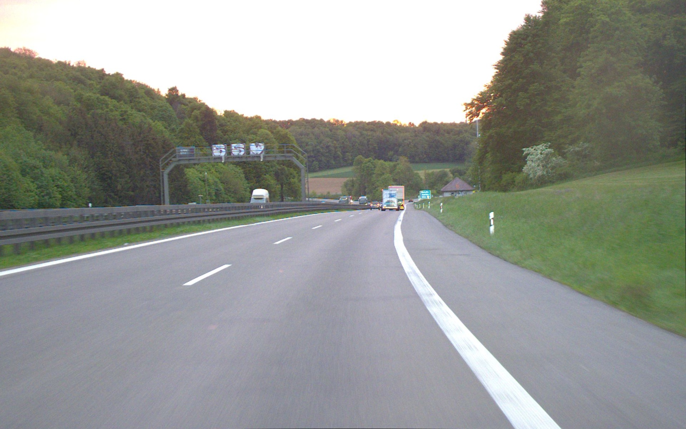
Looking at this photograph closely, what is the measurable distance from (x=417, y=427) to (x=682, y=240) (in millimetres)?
16882

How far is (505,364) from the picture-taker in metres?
11.4

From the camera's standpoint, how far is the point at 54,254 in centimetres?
2898

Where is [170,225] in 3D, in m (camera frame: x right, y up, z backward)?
(-6.61, -0.60, -47.48)

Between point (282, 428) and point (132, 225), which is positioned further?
point (132, 225)

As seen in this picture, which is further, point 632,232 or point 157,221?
point 157,221

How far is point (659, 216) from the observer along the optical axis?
2747cm

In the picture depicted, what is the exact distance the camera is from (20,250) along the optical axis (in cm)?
3052

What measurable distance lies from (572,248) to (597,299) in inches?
298

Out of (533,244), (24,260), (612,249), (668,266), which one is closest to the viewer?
(668,266)

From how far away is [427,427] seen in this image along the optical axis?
8.26 meters

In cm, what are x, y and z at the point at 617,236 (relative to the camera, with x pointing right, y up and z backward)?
(619, -59, -2733)

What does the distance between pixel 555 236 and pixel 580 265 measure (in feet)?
25.3

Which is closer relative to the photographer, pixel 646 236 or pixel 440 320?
pixel 440 320

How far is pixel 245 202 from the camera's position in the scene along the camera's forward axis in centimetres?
6674

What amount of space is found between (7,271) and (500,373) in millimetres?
15352

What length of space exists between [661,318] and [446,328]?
112 inches

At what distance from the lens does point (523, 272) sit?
2517 centimetres

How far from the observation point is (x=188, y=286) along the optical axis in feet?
67.8

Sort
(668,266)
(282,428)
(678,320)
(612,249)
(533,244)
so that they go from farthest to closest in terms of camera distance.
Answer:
(533,244)
(612,249)
(668,266)
(678,320)
(282,428)

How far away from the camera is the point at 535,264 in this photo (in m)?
26.5

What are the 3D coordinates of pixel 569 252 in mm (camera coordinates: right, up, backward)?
(4749, -879, -25386)

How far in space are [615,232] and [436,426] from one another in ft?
71.6
